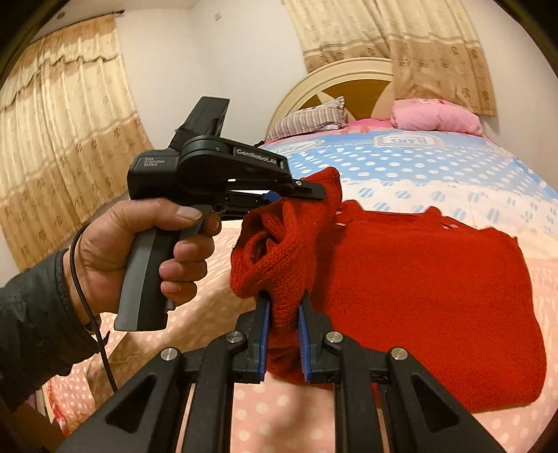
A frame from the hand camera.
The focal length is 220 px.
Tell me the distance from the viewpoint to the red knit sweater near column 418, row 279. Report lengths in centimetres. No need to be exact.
18 cm
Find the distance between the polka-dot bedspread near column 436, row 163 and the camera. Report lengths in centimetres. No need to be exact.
45 cm
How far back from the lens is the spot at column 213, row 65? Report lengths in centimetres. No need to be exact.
171 cm
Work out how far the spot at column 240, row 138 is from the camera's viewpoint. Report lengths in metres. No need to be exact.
2.16 m
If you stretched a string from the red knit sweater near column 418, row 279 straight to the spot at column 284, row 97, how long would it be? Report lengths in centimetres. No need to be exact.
197 cm
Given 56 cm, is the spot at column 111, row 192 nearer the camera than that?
nope
